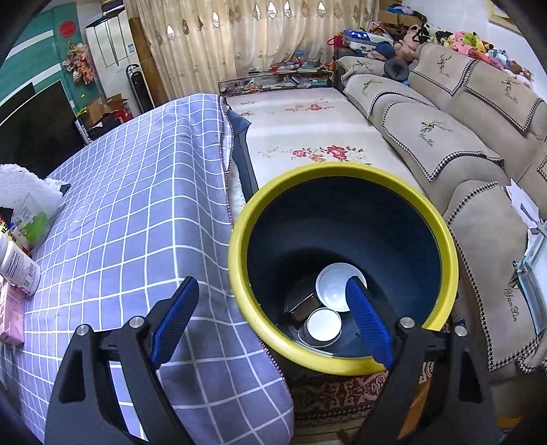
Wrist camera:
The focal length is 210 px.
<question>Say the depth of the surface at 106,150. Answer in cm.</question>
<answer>27.9</answer>
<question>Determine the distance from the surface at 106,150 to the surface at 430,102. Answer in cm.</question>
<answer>185.2</answer>
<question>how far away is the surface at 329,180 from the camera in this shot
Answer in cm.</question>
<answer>25.7</answer>
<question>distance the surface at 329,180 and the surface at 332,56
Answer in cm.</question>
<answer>268.8</answer>
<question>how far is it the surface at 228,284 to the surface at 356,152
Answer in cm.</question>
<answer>112.5</answer>
